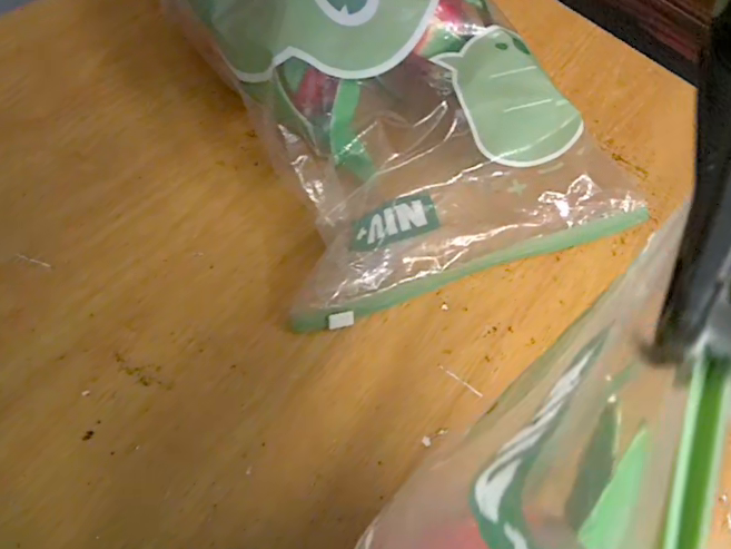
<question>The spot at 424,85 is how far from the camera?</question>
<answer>505mm</answer>
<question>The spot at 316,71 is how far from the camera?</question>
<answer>485mm</answer>
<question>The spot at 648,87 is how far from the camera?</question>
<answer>662mm</answer>
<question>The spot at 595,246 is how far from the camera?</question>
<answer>547mm</answer>
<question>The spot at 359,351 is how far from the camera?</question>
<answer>483mm</answer>
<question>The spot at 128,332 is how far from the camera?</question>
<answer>478mm</answer>
